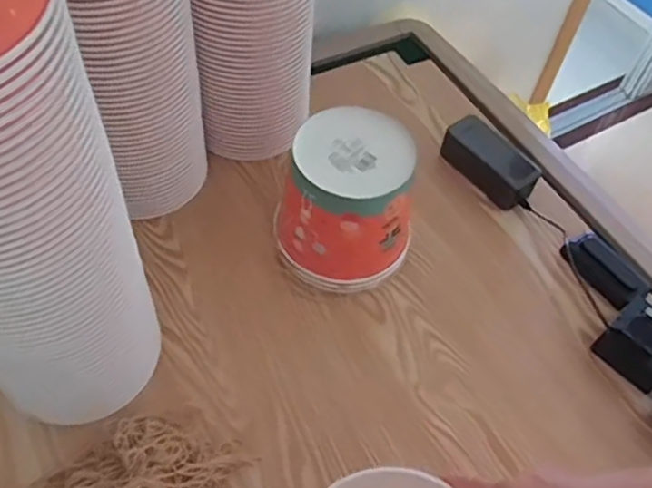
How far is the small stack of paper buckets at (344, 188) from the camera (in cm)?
72.6
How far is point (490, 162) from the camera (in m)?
0.82
